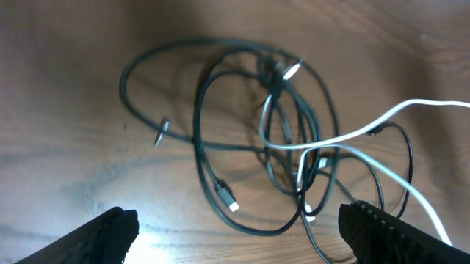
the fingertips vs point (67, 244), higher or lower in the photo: Higher.
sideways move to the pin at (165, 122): Left: 6 centimetres.
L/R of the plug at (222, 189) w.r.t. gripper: Left.
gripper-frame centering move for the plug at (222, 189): Left: 1 centimetre; down: 8 centimetres.
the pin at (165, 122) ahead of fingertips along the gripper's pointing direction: 13 centimetres.
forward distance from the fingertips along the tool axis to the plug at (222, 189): 11 centimetres.
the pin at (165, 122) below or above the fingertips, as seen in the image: Above.
